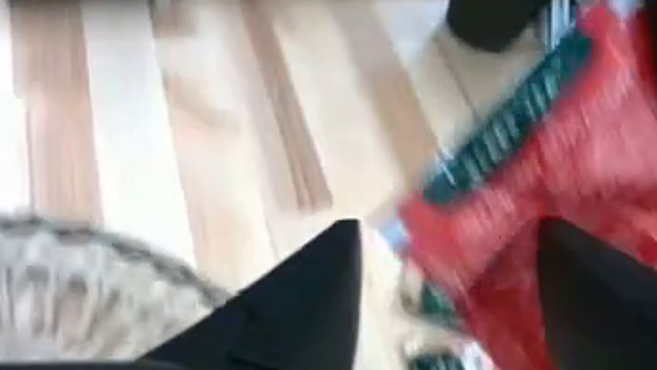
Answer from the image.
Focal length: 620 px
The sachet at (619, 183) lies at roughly 4.1 inches from the camera.
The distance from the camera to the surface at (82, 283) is 12.8 inches.
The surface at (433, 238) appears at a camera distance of 4.3 inches.
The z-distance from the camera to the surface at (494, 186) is 4.3 inches.
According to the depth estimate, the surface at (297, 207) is 15.0 inches from the camera.
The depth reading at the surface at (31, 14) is 16.8 inches.
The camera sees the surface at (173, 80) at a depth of 16.5 inches.
